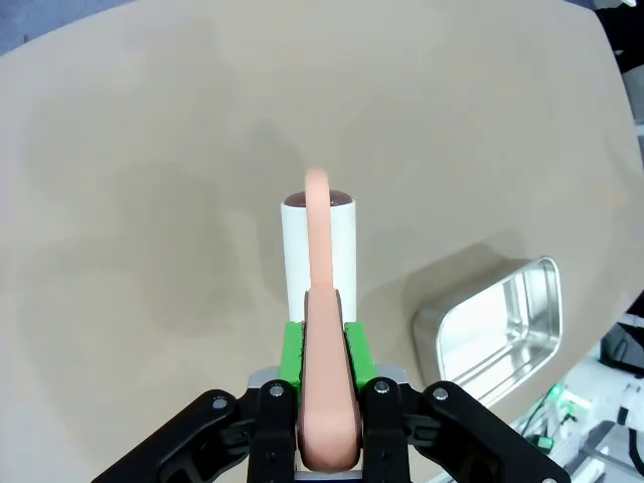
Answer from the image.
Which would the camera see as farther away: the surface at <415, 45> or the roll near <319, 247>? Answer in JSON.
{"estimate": "surface at <415, 45>"}
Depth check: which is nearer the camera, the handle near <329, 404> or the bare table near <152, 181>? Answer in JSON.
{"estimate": "handle"}
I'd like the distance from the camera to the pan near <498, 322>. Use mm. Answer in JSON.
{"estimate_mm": 396}
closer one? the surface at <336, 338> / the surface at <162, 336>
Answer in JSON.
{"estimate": "surface at <336, 338>"}
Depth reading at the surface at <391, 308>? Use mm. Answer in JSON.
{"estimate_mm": 346}
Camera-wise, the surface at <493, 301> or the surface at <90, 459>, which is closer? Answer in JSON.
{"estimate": "surface at <90, 459>"}
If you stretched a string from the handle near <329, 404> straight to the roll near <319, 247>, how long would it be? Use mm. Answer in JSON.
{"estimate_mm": 78}
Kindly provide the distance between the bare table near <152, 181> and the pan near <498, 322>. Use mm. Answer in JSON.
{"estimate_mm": 397}
